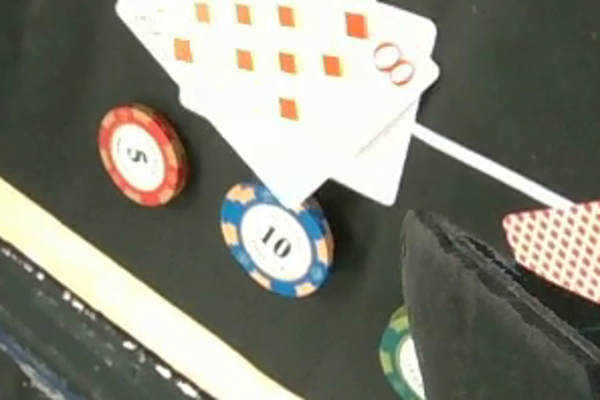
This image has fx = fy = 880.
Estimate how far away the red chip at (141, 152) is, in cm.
32.8
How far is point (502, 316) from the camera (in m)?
0.10
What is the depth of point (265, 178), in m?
0.30
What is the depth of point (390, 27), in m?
0.25
